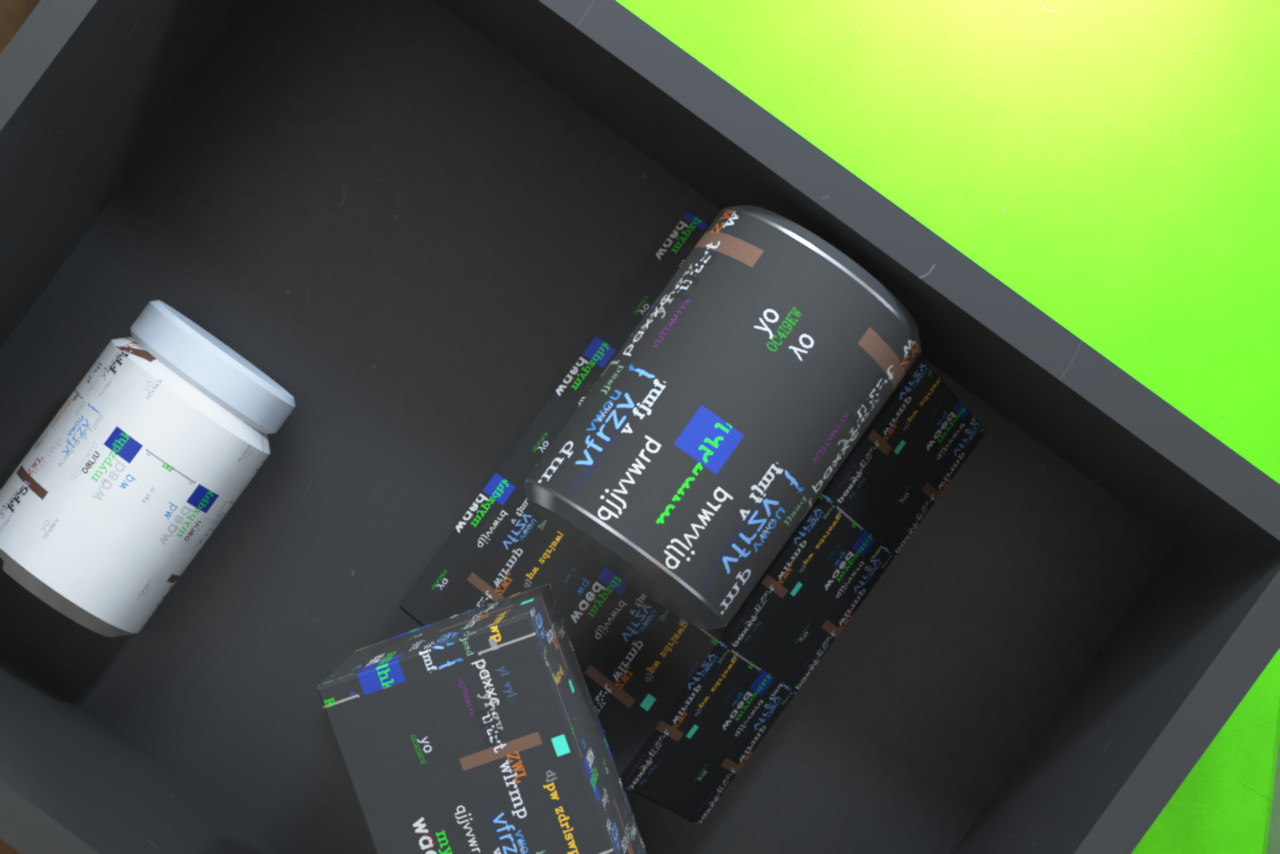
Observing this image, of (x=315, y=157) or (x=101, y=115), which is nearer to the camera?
(x=101, y=115)

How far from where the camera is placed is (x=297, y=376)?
0.942 meters

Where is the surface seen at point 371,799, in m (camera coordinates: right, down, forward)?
(-0.076, 0.105, 0.755)

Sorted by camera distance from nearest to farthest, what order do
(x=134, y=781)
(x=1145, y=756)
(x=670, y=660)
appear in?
(x=1145, y=756)
(x=670, y=660)
(x=134, y=781)

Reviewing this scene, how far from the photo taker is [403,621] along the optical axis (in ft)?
3.084

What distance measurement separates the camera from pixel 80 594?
87.8cm

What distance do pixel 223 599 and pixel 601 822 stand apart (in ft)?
0.775

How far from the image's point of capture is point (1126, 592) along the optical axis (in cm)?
94.1

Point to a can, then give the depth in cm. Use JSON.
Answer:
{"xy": [725, 414], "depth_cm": 77.0}

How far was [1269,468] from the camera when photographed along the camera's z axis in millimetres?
946

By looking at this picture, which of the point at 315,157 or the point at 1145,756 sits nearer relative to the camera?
the point at 1145,756

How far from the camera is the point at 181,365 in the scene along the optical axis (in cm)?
88.0

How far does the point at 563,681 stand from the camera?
2.541 ft

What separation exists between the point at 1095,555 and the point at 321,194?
30.0 cm

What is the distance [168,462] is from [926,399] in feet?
0.812

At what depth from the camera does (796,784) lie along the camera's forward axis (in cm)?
93.8

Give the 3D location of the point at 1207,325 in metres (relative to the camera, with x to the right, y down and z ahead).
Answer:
(0.200, -0.036, 0.947)

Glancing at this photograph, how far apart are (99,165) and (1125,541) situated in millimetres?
376
